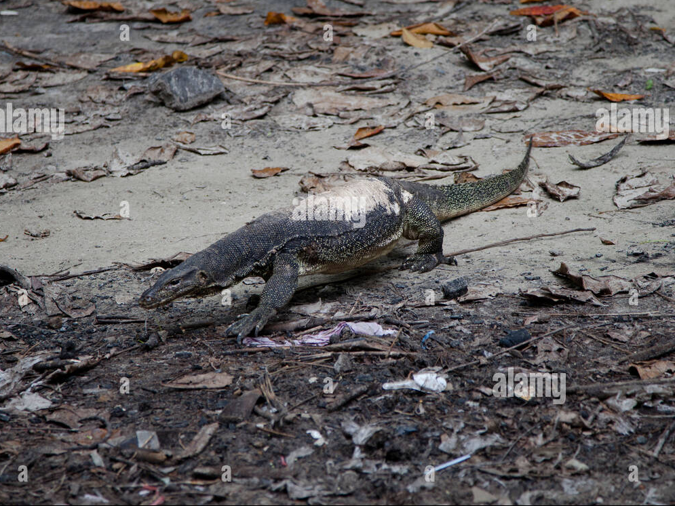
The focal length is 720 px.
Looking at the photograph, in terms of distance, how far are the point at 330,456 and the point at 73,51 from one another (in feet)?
26.2

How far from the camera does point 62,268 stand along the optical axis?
218 inches

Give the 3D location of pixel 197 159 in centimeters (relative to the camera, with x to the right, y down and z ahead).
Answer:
(-144, -95, 735)

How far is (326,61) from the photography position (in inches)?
358

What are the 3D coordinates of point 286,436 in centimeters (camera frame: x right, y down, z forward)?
(-24, 88, 346)

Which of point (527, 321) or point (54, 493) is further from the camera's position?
point (527, 321)

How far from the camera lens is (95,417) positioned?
369cm

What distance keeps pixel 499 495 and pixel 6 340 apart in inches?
126

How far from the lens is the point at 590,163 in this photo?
675 centimetres

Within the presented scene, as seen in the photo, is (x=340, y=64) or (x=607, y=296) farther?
(x=340, y=64)

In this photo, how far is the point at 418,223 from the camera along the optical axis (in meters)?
5.58

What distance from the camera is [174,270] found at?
4557mm

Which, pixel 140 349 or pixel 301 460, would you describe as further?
pixel 140 349

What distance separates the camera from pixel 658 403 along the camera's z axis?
356 cm

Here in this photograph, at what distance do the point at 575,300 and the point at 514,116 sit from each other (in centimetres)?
383

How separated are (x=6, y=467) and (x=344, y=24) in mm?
7889

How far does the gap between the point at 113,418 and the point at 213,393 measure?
517 mm

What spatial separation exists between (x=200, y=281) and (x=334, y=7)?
6.81 meters

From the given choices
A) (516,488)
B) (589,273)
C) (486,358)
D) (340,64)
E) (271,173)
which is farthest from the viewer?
(340,64)

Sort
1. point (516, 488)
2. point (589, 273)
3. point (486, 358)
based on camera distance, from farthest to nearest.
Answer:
point (589, 273)
point (486, 358)
point (516, 488)

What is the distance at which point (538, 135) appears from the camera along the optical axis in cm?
747

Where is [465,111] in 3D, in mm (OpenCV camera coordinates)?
(1424, -1580, 8048)

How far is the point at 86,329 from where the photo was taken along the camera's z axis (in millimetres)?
4658
